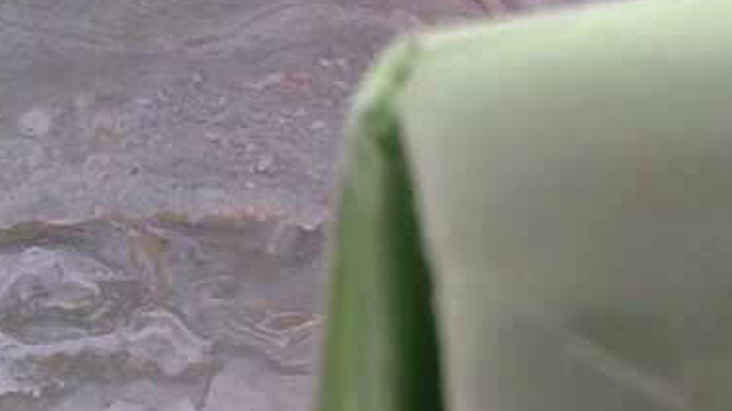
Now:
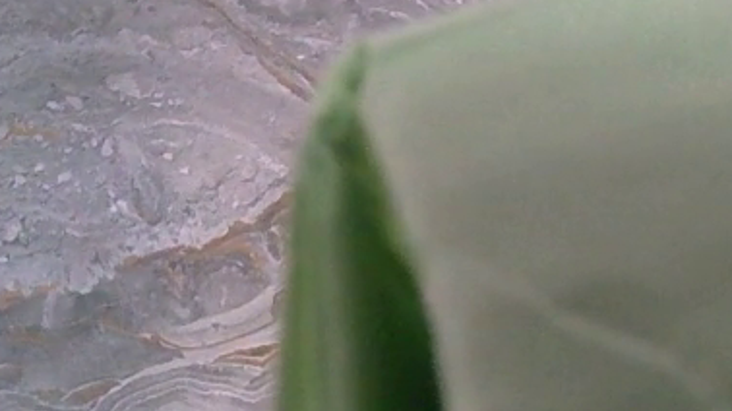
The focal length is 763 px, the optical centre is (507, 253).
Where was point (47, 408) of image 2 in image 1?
[250, 325]
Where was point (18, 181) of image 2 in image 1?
[281, 121]
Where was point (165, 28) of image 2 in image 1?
[432, 13]
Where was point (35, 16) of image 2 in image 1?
out of view
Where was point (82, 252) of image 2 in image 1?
[314, 193]
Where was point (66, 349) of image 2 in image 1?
[280, 276]
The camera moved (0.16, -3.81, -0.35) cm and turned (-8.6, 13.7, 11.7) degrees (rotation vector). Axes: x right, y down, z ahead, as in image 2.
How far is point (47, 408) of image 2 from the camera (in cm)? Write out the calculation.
Match in image 1: (250, 325)
Lens distortion: small
Without the rotation = (250, 325) rotated by (8.6, -13.7, -11.7) degrees = (40, 288)
Parallax in y = 288 − 408 = -120 px
Pixels from centre = 288 − 253 = 35 px
Depth = (focal length × move down − pixels from centre × move ahead) / parallax = (763 × (-3.81) − 35 × (-0.35)) / (-120) = (-2907.03 − (-12.25)) / (-120) = -2894.78 / (-120) = 24.1 cm
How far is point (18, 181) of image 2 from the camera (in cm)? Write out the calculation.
Match in image 1: (281, 121)
Lens distortion: small
Without the rotation = (281, 121) rotated by (8.6, -13.7, -11.7) degrees = (11, 54)
Parallax in y = 54 − 181 = -127 px
Pixels from centre = 54 − 253 = -199 px
Depth = (focal length × move down − pixels from centre × move ahead) / parallax = (763 × (-3.81) − (-199) × (-0.35)) / (-127) = (-2907.03 − 69.65) / (-127) = -2976.68 / (-127) = 23.4 cm
